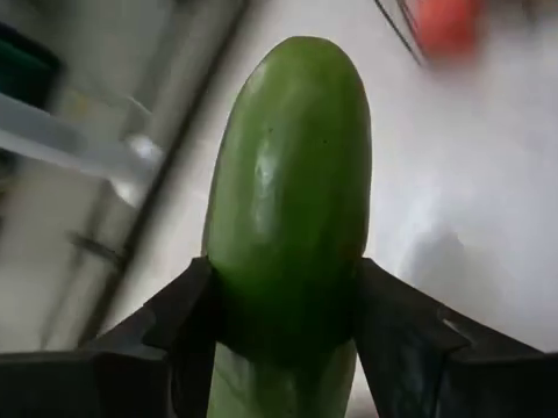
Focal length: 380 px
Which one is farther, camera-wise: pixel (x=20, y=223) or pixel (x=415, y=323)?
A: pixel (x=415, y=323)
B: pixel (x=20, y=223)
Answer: B: pixel (x=20, y=223)
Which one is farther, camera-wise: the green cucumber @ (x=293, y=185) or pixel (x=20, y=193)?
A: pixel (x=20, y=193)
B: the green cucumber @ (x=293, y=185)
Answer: A: pixel (x=20, y=193)
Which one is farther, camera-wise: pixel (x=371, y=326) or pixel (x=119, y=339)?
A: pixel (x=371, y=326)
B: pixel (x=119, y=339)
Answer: A: pixel (x=371, y=326)
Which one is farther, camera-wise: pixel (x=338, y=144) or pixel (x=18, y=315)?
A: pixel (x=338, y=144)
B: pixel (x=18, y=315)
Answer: B: pixel (x=18, y=315)
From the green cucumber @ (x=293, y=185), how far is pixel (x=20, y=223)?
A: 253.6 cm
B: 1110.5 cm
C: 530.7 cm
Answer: A: 253.6 cm
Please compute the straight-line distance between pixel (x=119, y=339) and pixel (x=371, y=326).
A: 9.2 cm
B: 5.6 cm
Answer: B: 5.6 cm
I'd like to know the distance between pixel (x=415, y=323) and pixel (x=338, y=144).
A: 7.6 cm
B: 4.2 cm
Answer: B: 4.2 cm
